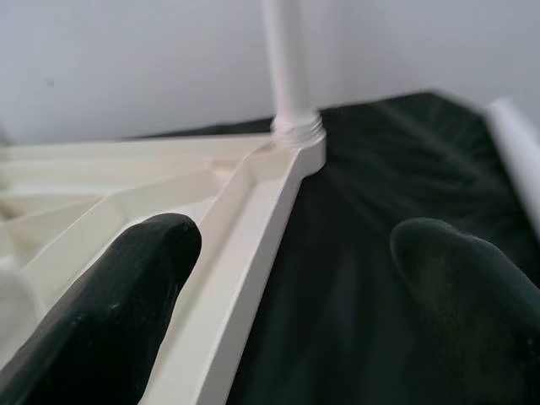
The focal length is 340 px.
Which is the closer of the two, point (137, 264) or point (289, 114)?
point (137, 264)

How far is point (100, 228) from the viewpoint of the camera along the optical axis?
1.092ft

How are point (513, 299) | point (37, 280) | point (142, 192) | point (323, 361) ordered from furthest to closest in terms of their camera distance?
point (142, 192)
point (37, 280)
point (323, 361)
point (513, 299)

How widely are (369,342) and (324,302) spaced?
3.7 cm

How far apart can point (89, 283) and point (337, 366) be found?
15.2cm

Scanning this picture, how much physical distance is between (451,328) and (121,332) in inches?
2.66

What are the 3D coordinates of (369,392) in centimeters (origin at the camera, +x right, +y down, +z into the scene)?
(5.0, 9.5, 16.2)

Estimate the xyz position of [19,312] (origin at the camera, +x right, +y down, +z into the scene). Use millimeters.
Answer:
(-180, 85, 248)

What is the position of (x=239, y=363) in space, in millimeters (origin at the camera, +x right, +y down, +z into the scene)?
(-15, 93, 189)

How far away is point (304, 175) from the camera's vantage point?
0.371 metres

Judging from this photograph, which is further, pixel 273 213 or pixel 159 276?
pixel 273 213

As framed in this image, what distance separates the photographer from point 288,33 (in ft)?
1.084

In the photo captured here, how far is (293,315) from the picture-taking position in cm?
20.9

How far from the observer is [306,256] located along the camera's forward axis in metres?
0.254

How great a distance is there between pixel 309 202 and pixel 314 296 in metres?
0.117

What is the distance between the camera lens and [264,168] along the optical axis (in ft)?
1.193

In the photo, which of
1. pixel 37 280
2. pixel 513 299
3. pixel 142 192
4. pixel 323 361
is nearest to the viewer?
pixel 513 299

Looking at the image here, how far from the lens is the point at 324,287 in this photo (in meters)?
0.224

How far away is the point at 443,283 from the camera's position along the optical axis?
76 mm

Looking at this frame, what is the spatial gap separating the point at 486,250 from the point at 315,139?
0.309 metres

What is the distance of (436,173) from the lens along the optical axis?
1.076 feet

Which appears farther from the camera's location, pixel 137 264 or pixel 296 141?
pixel 296 141
